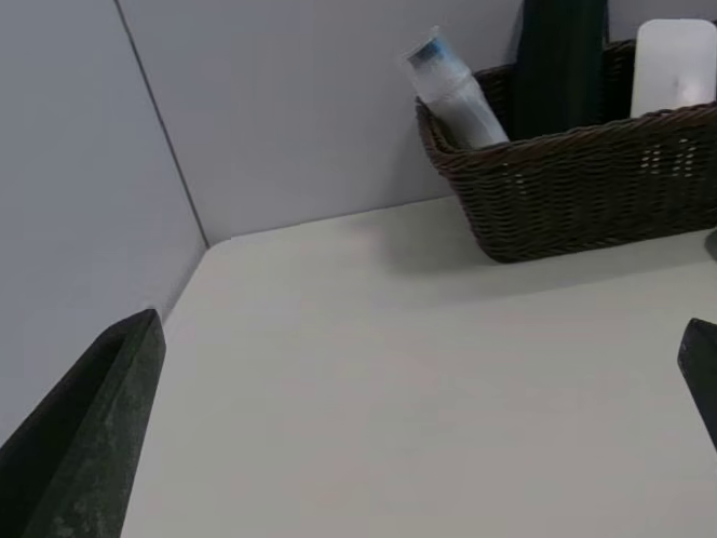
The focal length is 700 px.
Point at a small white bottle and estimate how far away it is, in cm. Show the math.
Position in the image: (443, 80)
Endpoints: (434, 113), (475, 81)
Span in the image = √((475 - 434)² + (113 - 81)²) = 52 px
Physical span ≈ 3.7 cm
Depth = focal length · physical span / span in the image = 700 · 3.7 / 52 = 49.8 cm
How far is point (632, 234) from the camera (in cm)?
50.9
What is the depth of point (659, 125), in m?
0.43
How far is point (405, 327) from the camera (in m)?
0.48
